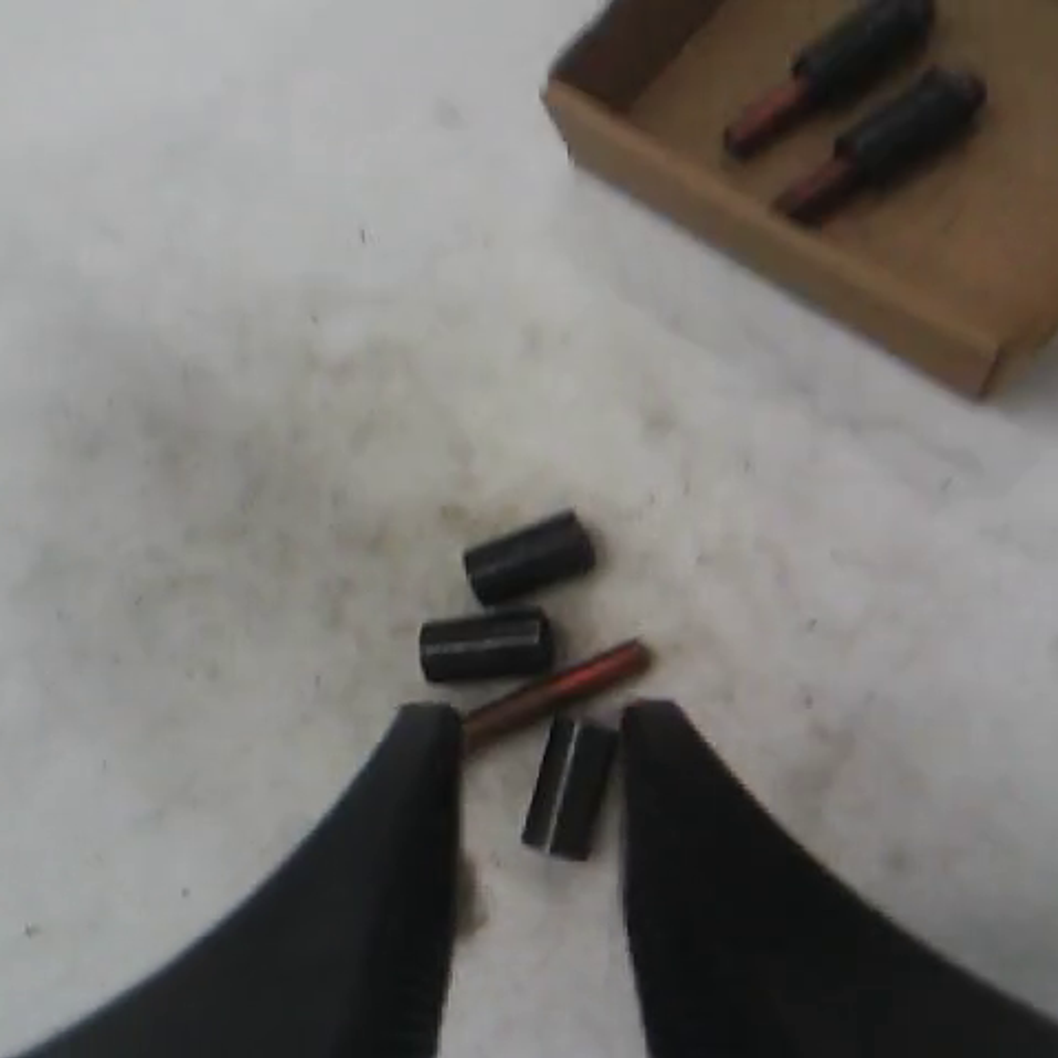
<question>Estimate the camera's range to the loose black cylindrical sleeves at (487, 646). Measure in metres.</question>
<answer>0.288 m</answer>
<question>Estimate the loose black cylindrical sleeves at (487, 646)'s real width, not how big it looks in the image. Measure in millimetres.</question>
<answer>18 mm</answer>
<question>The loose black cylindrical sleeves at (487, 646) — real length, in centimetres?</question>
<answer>3.7 cm</answer>
